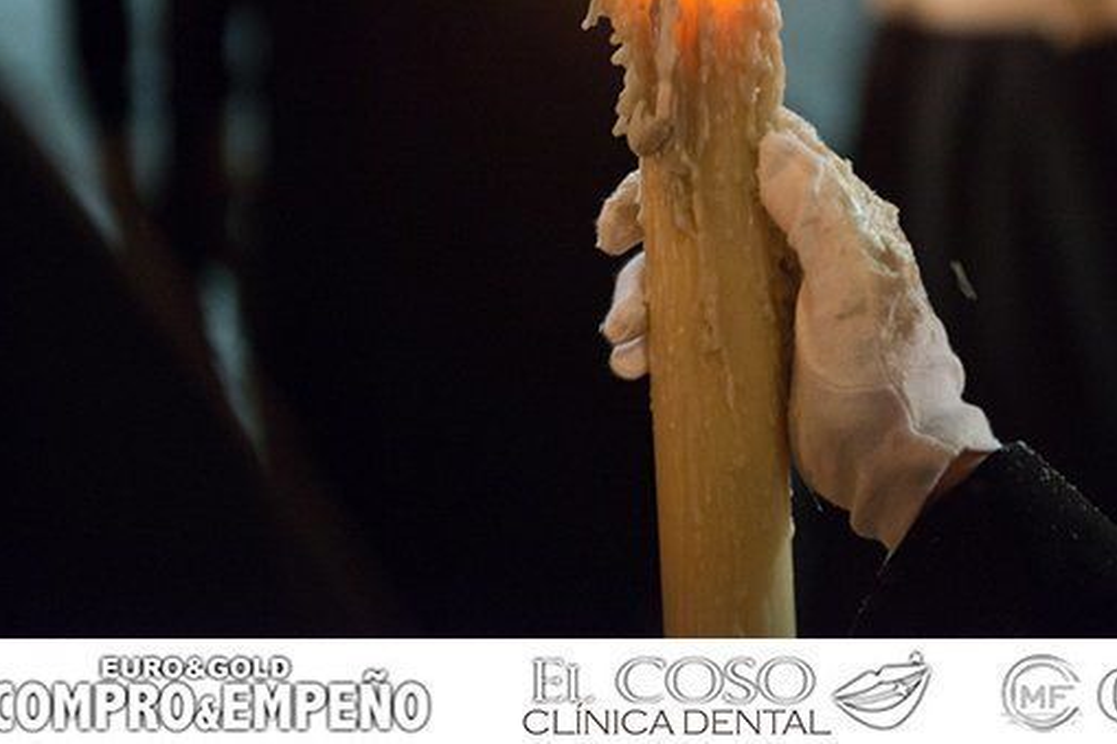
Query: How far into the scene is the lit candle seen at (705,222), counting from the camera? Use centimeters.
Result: Somewhere near 101 centimeters.
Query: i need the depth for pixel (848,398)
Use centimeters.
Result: 100 centimeters or so.
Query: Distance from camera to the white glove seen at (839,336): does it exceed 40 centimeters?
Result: Yes
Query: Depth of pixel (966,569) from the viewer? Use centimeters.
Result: 105 centimeters, roughly.
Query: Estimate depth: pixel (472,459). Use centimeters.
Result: That's 145 centimeters.
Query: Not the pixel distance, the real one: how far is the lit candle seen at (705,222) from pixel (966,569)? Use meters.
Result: Around 0.15 meters.
